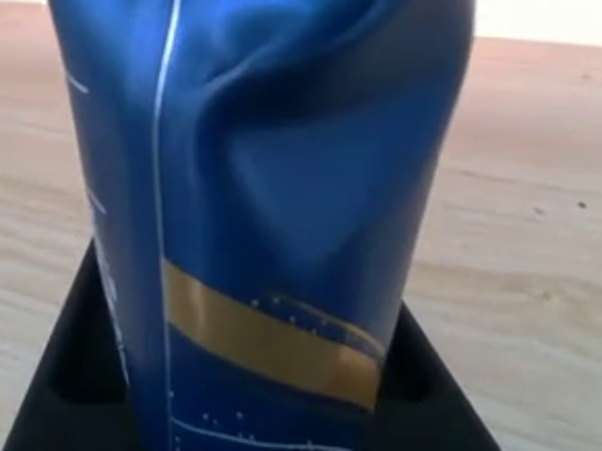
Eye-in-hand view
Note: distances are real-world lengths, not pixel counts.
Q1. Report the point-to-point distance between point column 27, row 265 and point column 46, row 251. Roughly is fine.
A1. 1 centimetre.

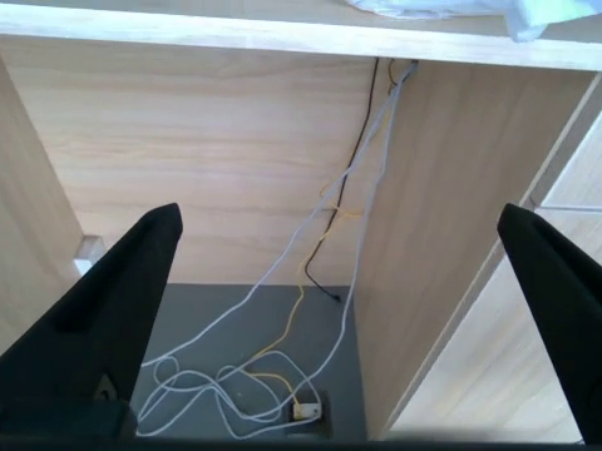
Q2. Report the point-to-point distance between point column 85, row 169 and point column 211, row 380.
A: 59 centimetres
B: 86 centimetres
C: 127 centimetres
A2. A

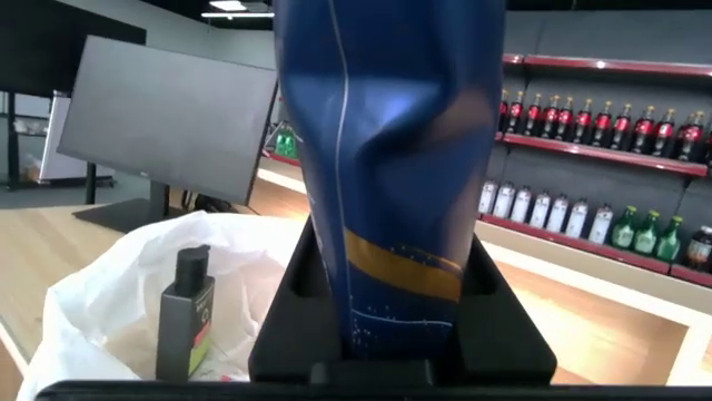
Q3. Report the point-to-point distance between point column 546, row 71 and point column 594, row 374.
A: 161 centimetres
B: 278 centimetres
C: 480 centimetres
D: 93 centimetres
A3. A

